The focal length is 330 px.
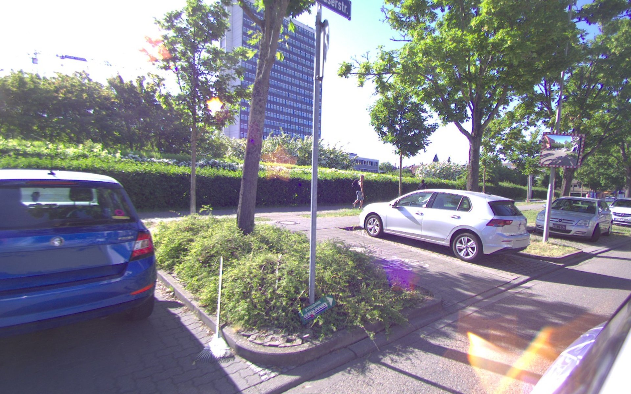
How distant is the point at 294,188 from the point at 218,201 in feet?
13.3

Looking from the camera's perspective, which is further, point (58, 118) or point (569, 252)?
point (58, 118)

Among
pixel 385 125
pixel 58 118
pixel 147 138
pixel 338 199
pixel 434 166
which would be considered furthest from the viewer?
pixel 434 166

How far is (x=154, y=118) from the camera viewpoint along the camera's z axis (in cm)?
2530

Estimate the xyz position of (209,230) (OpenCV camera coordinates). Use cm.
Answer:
(-161, 57, 518)

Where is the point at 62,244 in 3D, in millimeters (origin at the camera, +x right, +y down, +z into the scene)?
(-1919, 378, 2522)

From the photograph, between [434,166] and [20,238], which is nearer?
[20,238]

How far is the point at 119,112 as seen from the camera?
2265 centimetres

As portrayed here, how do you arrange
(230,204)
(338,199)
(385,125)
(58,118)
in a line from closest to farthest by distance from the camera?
1. (230,204)
2. (385,125)
3. (338,199)
4. (58,118)

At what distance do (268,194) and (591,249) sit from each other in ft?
38.4

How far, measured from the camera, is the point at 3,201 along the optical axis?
8.73 ft

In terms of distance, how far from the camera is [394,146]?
15488 mm

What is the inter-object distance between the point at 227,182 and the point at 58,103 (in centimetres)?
1405

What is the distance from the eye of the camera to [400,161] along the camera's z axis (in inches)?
616

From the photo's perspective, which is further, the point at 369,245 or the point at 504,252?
the point at 369,245

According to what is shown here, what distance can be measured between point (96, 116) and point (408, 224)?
23.1 metres

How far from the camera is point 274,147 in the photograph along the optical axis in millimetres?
36746

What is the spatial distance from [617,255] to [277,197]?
39.2 ft

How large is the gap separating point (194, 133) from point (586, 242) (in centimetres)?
1285

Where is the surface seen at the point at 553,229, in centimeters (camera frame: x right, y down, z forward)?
(860, 124, 1157)

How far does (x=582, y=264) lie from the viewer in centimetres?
756

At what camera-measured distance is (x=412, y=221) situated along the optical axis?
319 inches

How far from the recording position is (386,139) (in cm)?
1591
